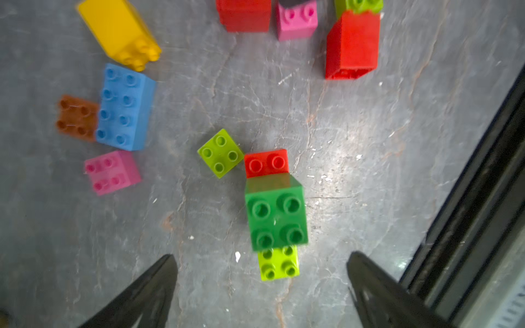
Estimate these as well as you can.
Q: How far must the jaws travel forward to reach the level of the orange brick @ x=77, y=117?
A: 9.7 centimeters
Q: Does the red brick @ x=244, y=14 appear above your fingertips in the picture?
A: yes
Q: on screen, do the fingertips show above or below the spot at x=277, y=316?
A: above
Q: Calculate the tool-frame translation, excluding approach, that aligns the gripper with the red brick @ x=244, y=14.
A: left by 1.3 centimeters, then up by 12.2 centimeters
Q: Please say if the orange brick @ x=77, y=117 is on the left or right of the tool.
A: left
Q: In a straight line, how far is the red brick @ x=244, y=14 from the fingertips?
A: 17.1 centimeters
